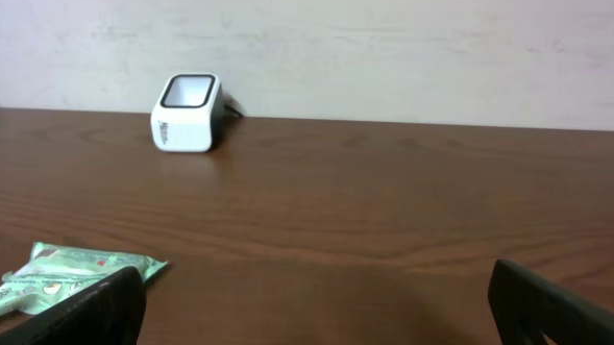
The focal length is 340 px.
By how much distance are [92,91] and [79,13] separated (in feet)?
0.452

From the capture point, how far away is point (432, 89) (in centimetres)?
56.1

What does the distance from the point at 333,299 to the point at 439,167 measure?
266 mm

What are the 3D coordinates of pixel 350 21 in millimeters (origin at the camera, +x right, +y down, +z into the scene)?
(69, -235, 525)

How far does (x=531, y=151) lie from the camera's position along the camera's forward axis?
495mm

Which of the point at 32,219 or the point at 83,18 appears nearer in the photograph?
the point at 32,219

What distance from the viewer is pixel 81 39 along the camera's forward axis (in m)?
0.592

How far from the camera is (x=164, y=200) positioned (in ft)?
1.325

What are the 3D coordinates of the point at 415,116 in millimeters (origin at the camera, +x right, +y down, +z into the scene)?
(190, -98, 588)

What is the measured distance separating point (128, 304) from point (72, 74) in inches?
27.70

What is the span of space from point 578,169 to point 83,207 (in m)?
0.632

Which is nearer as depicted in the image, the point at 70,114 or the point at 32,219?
the point at 32,219

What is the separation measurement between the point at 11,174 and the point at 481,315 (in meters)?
0.585

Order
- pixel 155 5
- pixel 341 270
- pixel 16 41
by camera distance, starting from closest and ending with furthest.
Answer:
pixel 341 270
pixel 155 5
pixel 16 41

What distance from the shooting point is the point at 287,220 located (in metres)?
0.371

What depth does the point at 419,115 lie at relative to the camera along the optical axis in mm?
586

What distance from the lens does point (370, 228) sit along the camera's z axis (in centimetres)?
35.7

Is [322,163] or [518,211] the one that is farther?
[322,163]

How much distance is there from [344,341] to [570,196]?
1.117 ft

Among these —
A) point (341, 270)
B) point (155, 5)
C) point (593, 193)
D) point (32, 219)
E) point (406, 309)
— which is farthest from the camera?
point (155, 5)

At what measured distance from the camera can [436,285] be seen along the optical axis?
293 mm

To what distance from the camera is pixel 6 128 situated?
1.943 feet

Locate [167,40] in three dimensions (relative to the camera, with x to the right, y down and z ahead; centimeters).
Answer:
(-23.7, -22.5, 57.4)
